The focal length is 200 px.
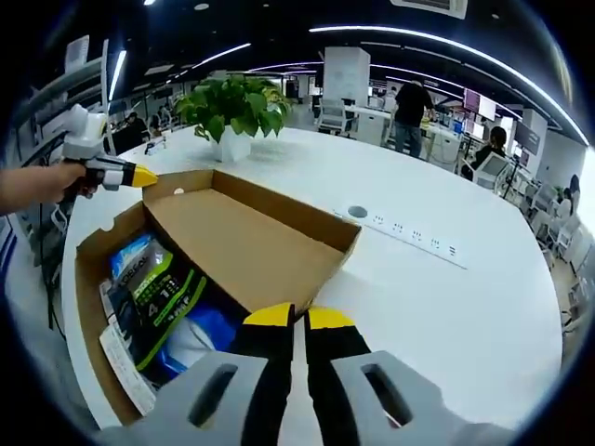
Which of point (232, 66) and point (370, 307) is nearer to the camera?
point (370, 307)

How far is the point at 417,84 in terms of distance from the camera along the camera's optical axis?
5.460 ft

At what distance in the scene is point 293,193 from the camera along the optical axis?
43.5 centimetres

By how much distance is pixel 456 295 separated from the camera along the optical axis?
212 millimetres

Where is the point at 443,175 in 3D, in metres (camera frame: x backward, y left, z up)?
(-0.605, -0.577, 0.176)

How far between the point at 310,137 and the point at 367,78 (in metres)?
5.325

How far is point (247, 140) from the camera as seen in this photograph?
0.608m

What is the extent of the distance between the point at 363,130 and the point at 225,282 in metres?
3.062

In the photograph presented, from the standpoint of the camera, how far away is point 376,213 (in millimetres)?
381

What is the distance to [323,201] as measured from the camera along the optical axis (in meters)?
0.412

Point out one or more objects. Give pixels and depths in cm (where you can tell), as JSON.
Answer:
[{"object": "round white table", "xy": [446, 307], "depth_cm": 20.0}, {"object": "potted plant", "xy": [234, 110], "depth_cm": 46.6}, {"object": "brown cardboard shoe box", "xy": [88, 279]}, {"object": "round port", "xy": [358, 212], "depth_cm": 38.2}, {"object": "power strip", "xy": [414, 234], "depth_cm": 32.7}]

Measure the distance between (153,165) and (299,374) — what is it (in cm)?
86.7

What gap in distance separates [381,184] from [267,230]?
37.5 cm

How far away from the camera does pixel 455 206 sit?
1.374 feet

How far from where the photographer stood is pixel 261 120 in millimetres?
524

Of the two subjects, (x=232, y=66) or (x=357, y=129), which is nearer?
(x=357, y=129)

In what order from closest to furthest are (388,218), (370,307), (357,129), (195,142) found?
1. (370,307)
2. (388,218)
3. (195,142)
4. (357,129)

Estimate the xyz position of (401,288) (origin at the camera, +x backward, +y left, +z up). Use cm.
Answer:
(-23.5, -14.4, -9.7)
